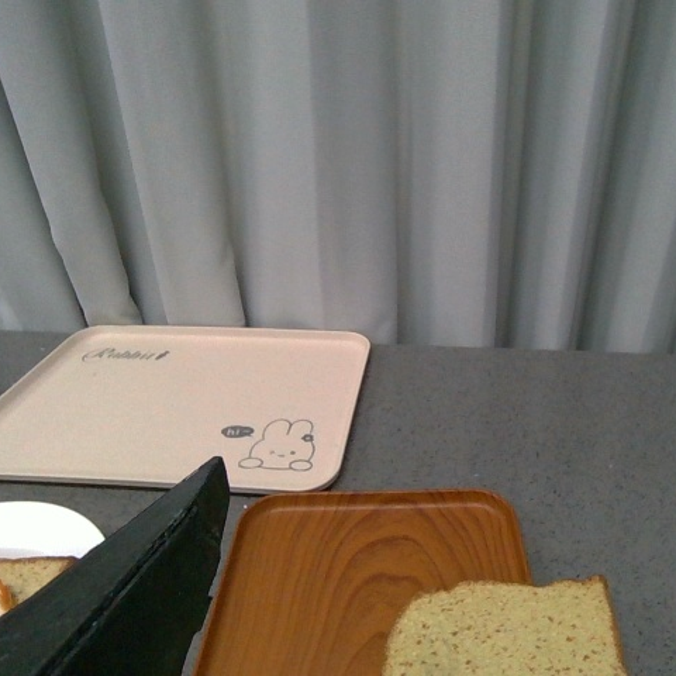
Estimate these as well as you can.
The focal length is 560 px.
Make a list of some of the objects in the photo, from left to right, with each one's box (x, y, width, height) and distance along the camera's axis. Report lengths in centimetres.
- brown wooden tray: [196, 490, 335, 186], 40.3 cm
- bread slice: [383, 576, 244, 100], 34.0 cm

